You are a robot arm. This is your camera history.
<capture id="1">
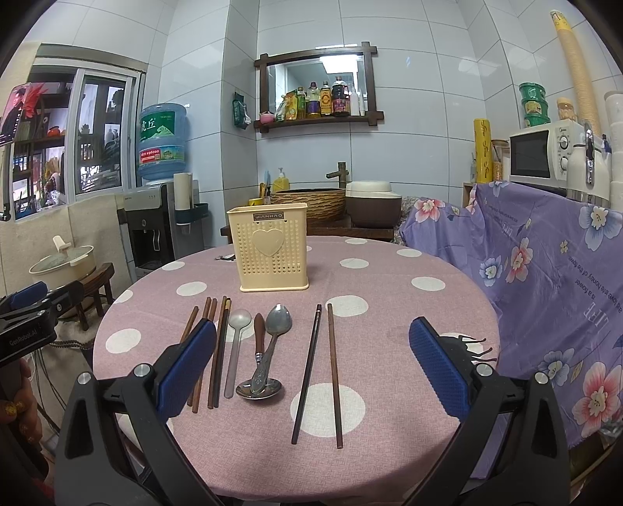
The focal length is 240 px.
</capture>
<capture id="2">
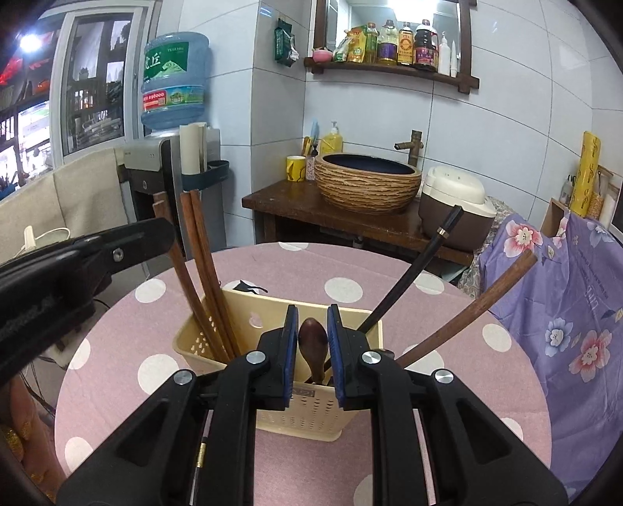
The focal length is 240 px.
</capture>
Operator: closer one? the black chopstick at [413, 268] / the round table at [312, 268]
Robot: the black chopstick
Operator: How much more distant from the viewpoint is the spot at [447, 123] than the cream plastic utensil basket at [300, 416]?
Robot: 63.5 cm
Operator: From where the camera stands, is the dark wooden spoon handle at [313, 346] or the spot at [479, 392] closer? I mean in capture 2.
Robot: the dark wooden spoon handle at [313, 346]
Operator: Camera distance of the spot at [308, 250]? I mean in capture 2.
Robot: 54.9 cm
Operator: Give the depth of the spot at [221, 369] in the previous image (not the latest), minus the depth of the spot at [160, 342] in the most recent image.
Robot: -5.1 cm
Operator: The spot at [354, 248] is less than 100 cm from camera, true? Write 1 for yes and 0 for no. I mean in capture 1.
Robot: 1
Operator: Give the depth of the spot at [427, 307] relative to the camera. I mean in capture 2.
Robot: 39.9 cm
